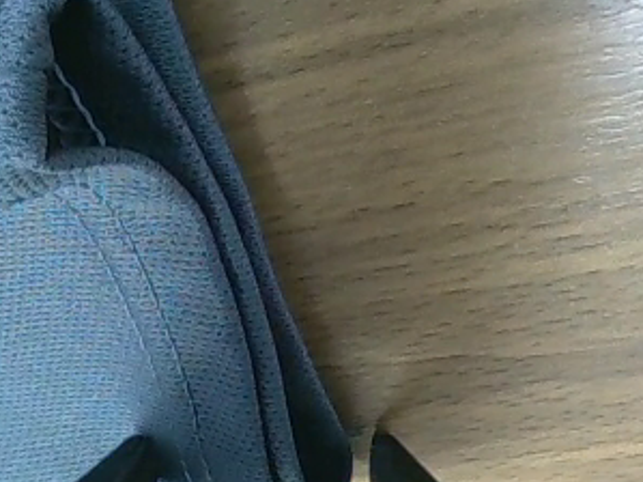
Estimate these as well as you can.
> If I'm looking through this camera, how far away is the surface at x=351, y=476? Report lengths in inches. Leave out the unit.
5.6
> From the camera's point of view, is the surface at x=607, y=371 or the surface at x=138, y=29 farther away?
surface at x=607, y=371
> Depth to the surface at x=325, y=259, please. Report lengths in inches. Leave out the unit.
4.8
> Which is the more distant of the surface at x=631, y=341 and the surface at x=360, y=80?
surface at x=631, y=341
